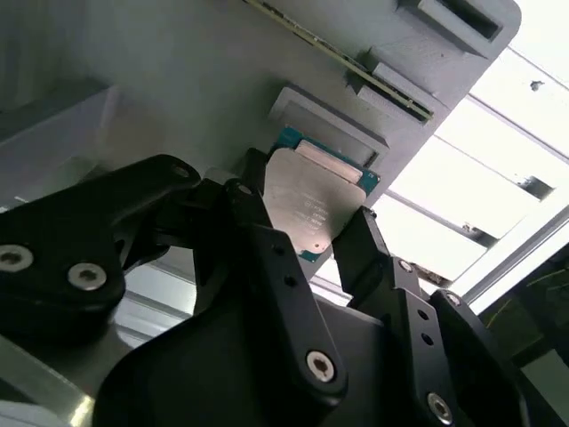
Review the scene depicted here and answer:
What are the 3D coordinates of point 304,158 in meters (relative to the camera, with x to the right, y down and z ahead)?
(0.008, -0.020, 0.138)

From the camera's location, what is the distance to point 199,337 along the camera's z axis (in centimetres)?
6.7

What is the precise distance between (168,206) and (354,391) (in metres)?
0.070

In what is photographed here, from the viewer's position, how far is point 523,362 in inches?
58.48

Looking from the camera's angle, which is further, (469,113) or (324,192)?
(469,113)

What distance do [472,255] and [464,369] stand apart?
14.0cm

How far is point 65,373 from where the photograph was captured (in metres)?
0.056

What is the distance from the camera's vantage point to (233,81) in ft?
0.532

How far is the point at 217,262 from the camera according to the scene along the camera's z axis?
0.327 ft

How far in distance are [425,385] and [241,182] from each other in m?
0.078

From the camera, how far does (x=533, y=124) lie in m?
0.175

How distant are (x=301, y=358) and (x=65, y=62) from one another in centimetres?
17.1

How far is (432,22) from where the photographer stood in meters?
0.134

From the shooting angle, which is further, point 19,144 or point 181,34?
point 181,34

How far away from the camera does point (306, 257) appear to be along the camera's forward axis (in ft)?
0.545

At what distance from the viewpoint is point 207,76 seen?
0.161 metres

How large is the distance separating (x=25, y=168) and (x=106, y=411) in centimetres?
10.6

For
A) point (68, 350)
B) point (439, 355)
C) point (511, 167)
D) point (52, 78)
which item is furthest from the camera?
point (511, 167)

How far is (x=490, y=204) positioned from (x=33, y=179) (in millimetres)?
222

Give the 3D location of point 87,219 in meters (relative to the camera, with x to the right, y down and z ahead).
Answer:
(-0.042, 0.002, 0.075)

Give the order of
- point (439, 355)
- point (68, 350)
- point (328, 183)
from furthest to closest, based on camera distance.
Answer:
point (328, 183)
point (439, 355)
point (68, 350)

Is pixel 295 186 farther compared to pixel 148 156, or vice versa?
pixel 148 156

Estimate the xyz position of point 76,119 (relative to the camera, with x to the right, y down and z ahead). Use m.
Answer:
(-0.086, -0.038, 0.146)
